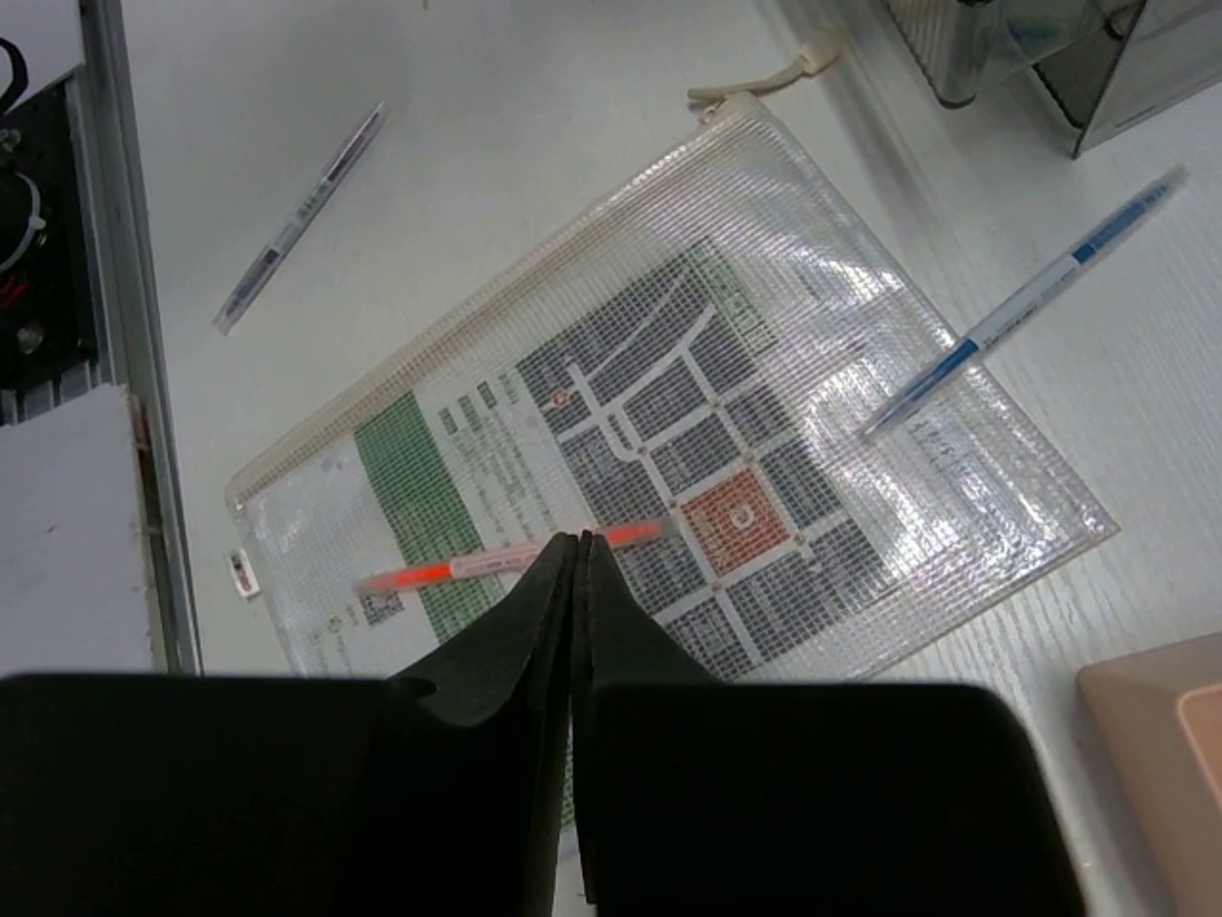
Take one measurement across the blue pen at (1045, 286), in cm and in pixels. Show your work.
Actual size ≈ 15.4 cm
Endpoints: (864, 435), (1184, 172)
Apparent size = √((1184 − 864)² + (435 − 172)²) = 414 px
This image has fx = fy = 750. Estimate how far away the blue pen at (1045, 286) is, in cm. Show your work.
Distance from the camera = focal length × actual size ÷ apparent size = 750 × 15.4 ÷ 414 = 27.9 cm
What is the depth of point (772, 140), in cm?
32.9
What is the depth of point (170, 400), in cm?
41.7
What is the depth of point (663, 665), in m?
0.085
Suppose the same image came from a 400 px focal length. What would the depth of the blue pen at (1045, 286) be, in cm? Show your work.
Distance from the camera = focal length × actual size ÷ apparent size = 400 × 15.4 ÷ 414 = 14.9 cm
